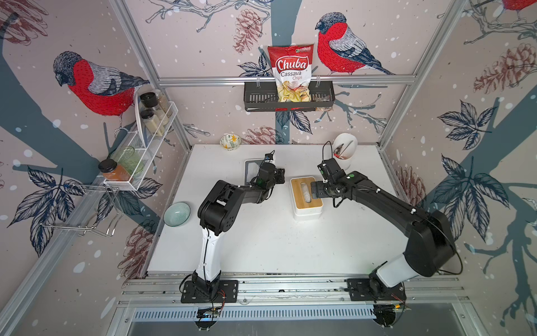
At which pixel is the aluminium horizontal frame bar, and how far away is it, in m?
(364, 80), 0.961 m
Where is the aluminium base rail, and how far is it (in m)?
(160, 290), 0.757 m
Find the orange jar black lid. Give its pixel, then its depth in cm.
(111, 170), 60.0 cm
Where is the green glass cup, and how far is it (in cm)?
(126, 157), 71.3 cm
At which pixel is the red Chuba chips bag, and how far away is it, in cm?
(292, 65), 81.1 cm
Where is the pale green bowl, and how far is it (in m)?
(177, 213), 0.922 m
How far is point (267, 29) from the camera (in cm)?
81.5
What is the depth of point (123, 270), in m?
0.753
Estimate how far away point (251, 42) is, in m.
0.853
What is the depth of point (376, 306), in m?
0.724
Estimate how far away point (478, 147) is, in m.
0.684
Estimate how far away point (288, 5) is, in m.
0.759
